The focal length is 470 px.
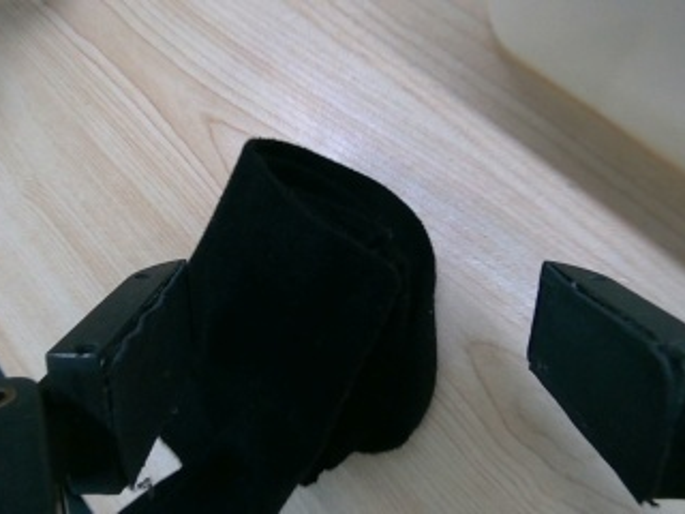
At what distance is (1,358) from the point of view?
176 mm

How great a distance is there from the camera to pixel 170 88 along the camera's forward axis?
0.189m

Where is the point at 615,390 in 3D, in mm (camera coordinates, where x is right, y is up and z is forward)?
(43, -21, 76)

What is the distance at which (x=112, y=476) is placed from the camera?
0.212ft

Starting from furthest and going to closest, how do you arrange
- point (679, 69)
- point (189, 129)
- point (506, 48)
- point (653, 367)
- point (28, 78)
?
point (28, 78), point (189, 129), point (506, 48), point (679, 69), point (653, 367)

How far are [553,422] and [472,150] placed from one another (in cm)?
8.8

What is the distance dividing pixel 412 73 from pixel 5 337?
188mm

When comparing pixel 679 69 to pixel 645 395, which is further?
pixel 679 69

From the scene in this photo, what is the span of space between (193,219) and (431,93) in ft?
0.323

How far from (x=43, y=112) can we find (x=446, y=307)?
192mm

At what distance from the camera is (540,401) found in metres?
0.139

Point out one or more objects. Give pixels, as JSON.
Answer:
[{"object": "cloth", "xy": [317, 322]}]

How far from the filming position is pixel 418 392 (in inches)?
5.52

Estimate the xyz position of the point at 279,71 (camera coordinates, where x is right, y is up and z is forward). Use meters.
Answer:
(-0.025, 0.072, 0.180)

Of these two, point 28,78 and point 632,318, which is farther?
point 28,78

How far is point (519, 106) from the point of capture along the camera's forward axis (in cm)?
15.9

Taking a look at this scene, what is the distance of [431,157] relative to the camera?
0.161 meters

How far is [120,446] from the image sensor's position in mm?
65
